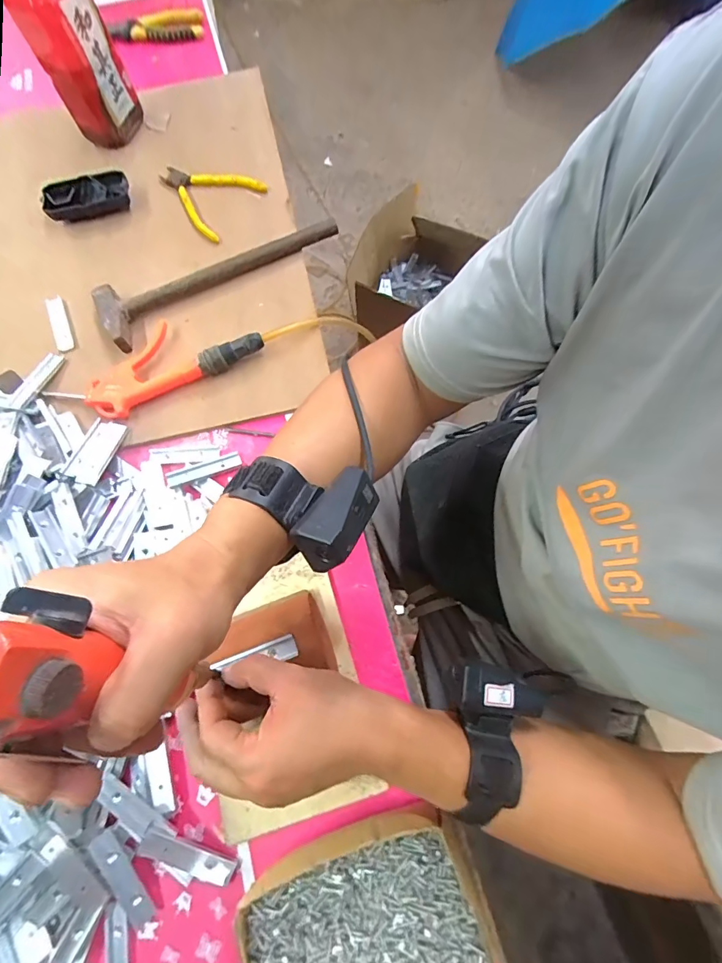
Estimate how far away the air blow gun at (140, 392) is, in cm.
50.2
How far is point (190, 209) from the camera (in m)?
0.58
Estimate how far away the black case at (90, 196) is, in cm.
58.0
